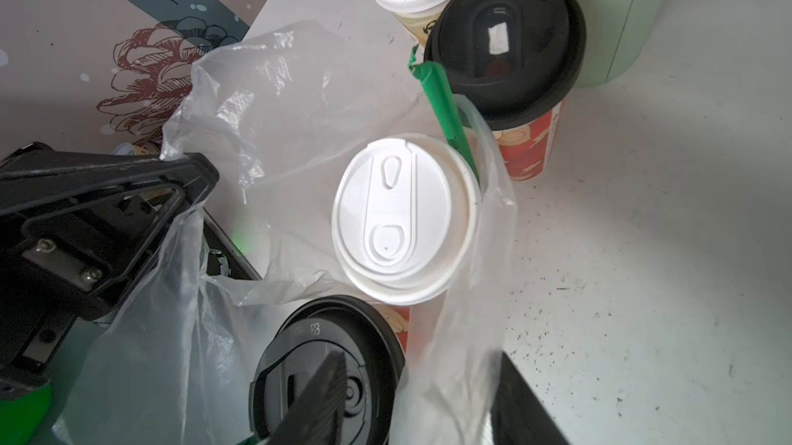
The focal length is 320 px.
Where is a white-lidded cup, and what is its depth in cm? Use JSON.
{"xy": [404, 221], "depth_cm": 16.5}
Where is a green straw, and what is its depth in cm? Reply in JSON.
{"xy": [429, 71], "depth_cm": 13.6}
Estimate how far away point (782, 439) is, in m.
0.221
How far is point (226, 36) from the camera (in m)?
0.603
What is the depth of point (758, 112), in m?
0.268
